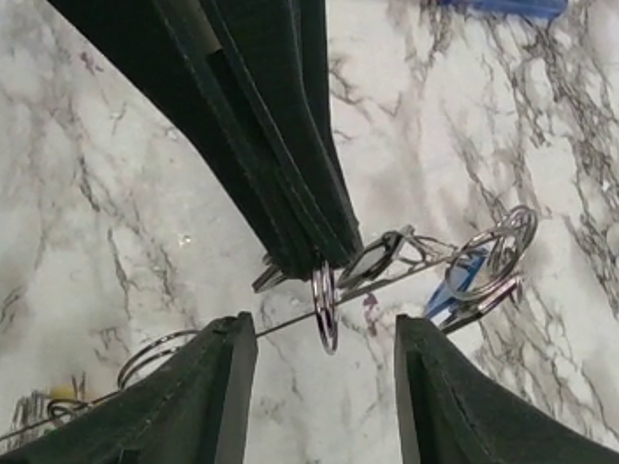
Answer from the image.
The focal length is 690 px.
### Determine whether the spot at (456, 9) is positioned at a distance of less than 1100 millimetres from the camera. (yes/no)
yes

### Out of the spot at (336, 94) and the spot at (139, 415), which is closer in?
the spot at (139, 415)

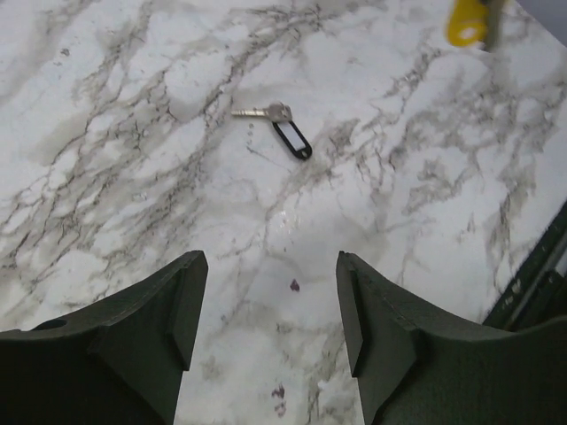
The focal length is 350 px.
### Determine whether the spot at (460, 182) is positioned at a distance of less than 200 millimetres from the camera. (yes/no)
no

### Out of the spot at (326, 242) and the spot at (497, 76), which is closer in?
the spot at (326, 242)

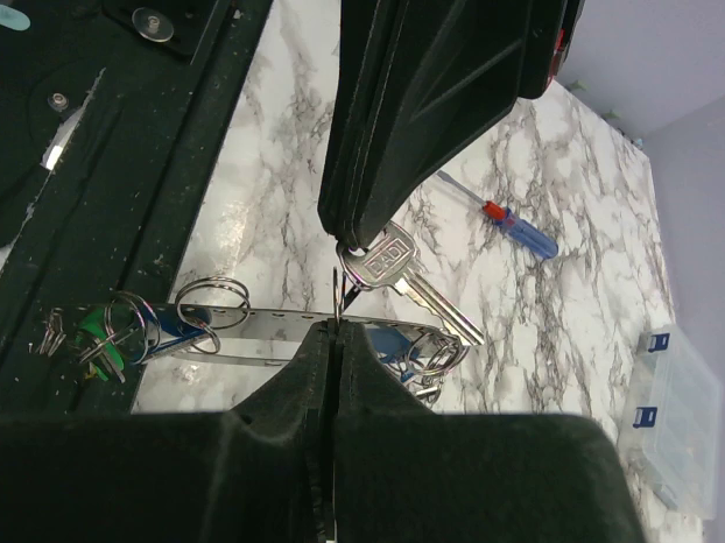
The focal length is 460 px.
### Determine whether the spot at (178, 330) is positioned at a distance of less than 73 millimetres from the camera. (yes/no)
no

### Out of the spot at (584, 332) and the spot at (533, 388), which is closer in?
the spot at (533, 388)

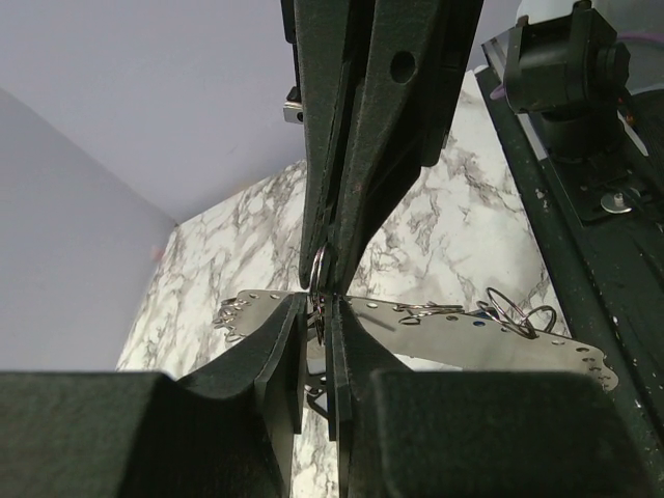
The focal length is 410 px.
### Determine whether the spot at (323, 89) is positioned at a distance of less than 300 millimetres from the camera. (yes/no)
yes

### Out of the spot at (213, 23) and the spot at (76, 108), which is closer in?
the spot at (213, 23)

